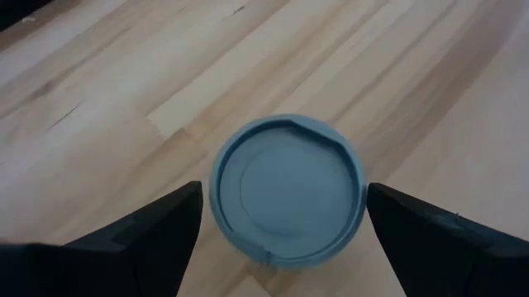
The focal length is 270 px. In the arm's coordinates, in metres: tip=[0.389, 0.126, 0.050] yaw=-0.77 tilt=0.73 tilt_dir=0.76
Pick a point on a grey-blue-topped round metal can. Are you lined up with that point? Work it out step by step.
Grey-blue-topped round metal can: at (288, 190)
Where the gripper would land if it went straight down: (291, 198)
Offset right in the picture ~ -0.001 m
Offset up in the picture ~ 0.004 m
Picture right, in the arm's axes = (cos(yaw), sin(yaw)) = (cos(-0.77), sin(-0.77)) = (0.718, -0.696)
Picture up, in the arm's axes = (-sin(yaw), cos(yaw)) = (0.696, 0.718)
Move = offset right * picture right + offset up * picture up = -0.001 * (0.718, -0.696) + 0.004 * (0.696, 0.718) = (0.002, 0.004) m
Goal = tip + move = (0.389, 0.126) + (0.002, 0.004) = (0.391, 0.130) m
Distance to move = sqrt(0.002**2 + 0.004**2) = 0.004 m
Lined up (within 0.02 m)? 0.004 < 0.02, so yes
